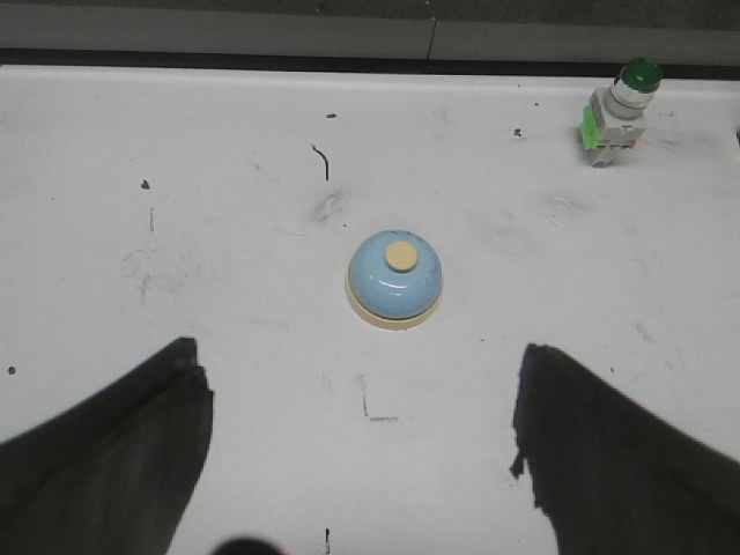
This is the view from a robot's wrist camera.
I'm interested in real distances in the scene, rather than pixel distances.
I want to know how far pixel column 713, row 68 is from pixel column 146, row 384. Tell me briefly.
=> roughly 54.6 cm
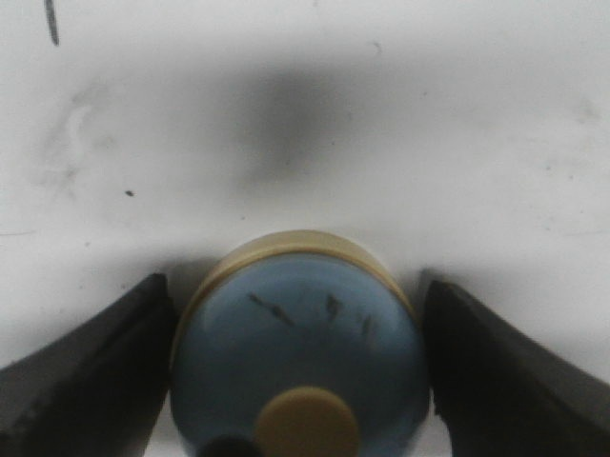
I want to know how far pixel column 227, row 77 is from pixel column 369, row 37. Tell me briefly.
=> roughly 3.8 cm
